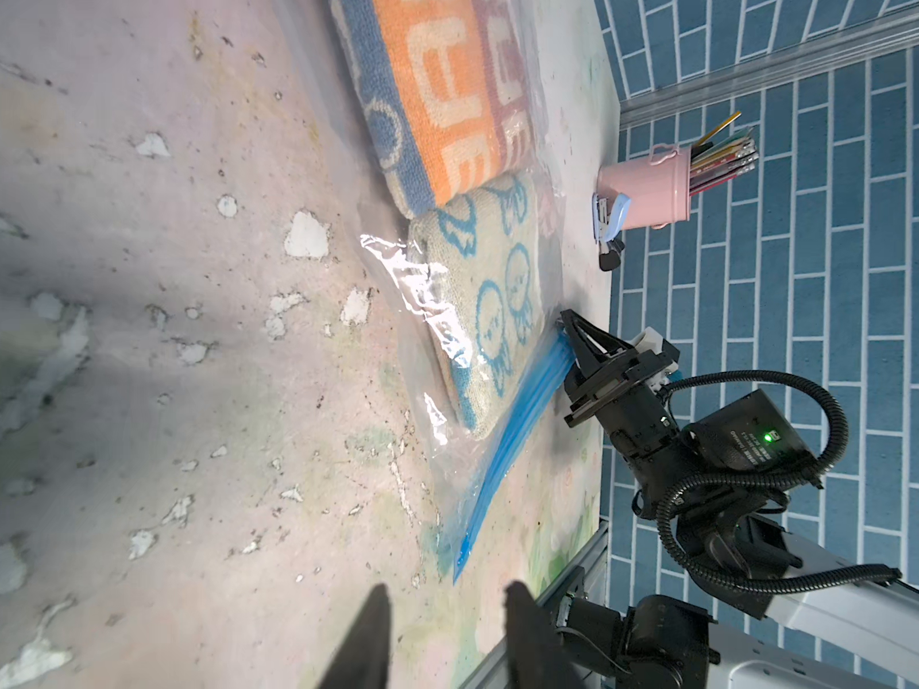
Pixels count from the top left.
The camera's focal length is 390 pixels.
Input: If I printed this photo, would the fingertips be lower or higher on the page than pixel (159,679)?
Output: higher
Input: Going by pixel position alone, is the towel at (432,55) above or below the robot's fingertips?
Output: above
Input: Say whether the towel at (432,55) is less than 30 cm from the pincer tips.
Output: yes
